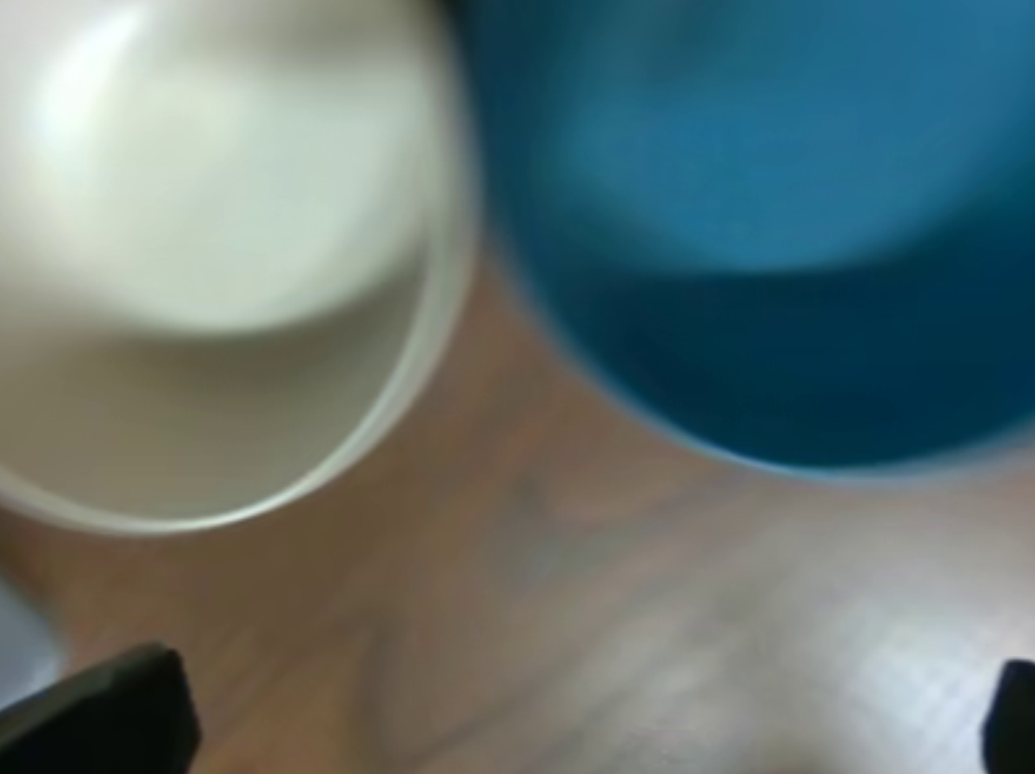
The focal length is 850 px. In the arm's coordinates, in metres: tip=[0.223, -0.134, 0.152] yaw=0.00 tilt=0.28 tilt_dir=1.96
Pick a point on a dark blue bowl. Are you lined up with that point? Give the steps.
Dark blue bowl: at (895, 183)
Spot straight below the gripper: (639, 441)
Offset right in the picture ≈ 0.069 m
Offset up in the picture ≈ 0.075 m
Picture right, in the arm's axes = (cos(yaw), sin(yaw)) = (cos(0.00), sin(0.00)) = (1.000, 0.000)
Picture up, in the arm's axes = (-sin(yaw), cos(yaw)) = (0.000, 1.000)
Move = offset right · picture right + offset up · picture up = 0.069 · (1.000, 0.000) + 0.075 · (0.000, 1.000) = (0.069, 0.075) m
Goal = tip + move = (0.223, -0.134) + (0.069, 0.075) = (0.292, -0.059) m
Distance to move = √(0.069² + 0.075²) = 0.102 m
Lined up (within 0.02 m)? 0.102 ≥ 0.02, so no
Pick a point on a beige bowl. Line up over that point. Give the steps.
Beige bowl: at (116, 235)
Spot straight below the gripper: (639, 441)
Offset right in the picture ≈ -0.164 m
Offset up in the picture ≈ 0.061 m
Picture right, in the arm's axes = (cos(yaw), sin(yaw)) = (cos(0.00), sin(0.00)) = (1.000, 0.000)
Picture up, in the arm's axes = (-sin(yaw), cos(yaw)) = (0.000, 1.000)
Move = offset right · picture right + offset up · picture up = -0.164 · (1.000, 0.000) + 0.061 · (0.000, 1.000) = (-0.164, 0.061) m
Goal = tip + move = (0.223, -0.134) + (-0.164, 0.061) = (0.059, -0.073) m
Distance to move = √((-0.164)² + 0.061²) = 0.175 m
Lined up before moving (within 0.02 m)? 0.175 ≥ 0.02, so no
